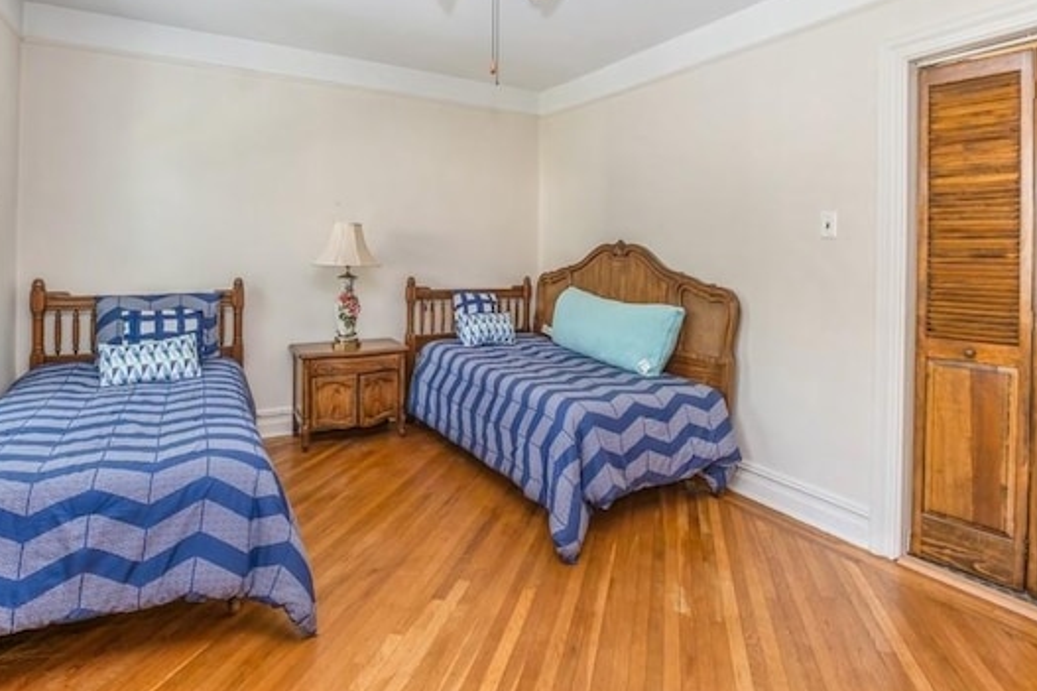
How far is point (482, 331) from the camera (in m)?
3.93
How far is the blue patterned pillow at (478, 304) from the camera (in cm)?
410.5
